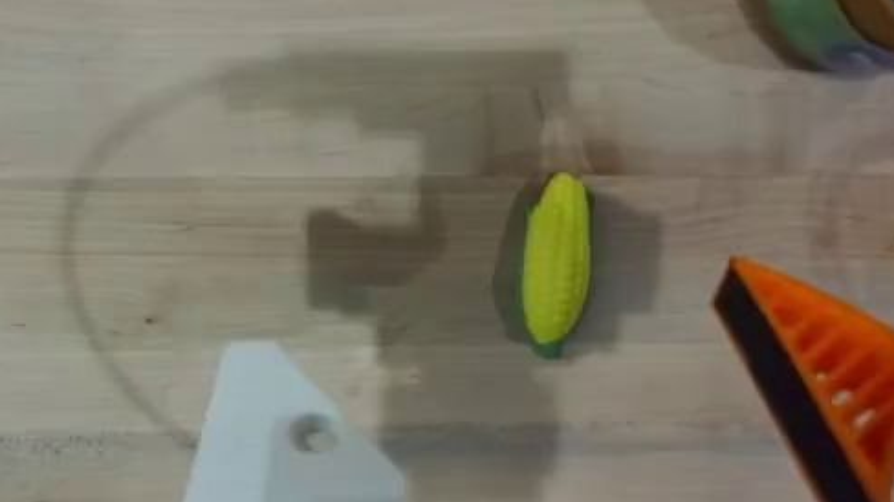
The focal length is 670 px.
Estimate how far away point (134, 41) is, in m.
0.34
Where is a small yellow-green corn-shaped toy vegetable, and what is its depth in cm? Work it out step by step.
Location: (556, 273)
Endpoints: (549, 356), (563, 174)
Apparent size = √((563 − 549)² + (356 − 174)²) = 183 px
True size ≈ 9.4 cm
Depth = focal length × true size ÷ apparent size = 670 × 9.4 ÷ 183 = 34.4 cm
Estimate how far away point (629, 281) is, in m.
0.36
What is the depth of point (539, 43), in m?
0.35
